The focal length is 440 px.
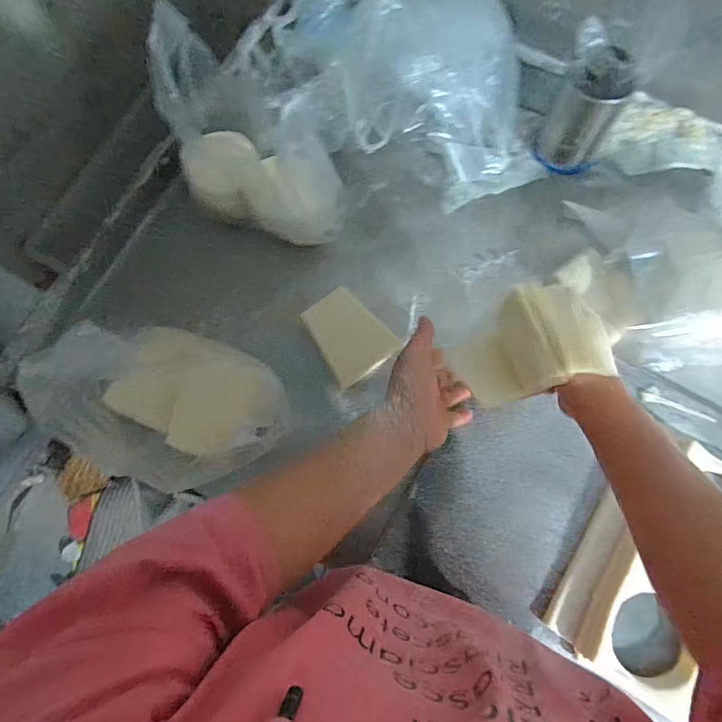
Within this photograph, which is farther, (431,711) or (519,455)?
(519,455)

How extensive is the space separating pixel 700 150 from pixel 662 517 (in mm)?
571

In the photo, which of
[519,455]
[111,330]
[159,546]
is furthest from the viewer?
[111,330]

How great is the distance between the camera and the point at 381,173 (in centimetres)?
61.5

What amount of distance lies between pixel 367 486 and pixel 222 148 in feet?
1.345

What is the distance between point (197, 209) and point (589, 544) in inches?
24.24

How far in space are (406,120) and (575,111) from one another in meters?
0.208

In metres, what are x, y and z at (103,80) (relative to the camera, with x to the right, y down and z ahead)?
(-0.495, -0.539, 0.847)

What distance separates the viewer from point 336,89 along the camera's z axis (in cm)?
57.8

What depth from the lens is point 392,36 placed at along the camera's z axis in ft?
1.816

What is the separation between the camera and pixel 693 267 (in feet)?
1.637

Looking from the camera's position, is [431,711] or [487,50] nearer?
[431,711]

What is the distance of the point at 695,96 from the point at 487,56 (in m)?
0.317

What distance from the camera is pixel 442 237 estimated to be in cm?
59.8

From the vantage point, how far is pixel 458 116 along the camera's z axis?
0.595m

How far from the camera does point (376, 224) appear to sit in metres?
0.602

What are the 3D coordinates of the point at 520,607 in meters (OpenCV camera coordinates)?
(0.169, 0.261, 0.468)

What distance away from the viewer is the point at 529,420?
0.513m

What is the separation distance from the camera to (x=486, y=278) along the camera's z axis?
0.573 meters

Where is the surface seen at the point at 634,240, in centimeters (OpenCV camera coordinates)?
(32.9, -14.4, 53.0)

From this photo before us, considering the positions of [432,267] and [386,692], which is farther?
[432,267]

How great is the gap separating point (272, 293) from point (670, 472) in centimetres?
46.9

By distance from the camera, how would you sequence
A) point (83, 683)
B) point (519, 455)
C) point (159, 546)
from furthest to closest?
1. point (519, 455)
2. point (159, 546)
3. point (83, 683)
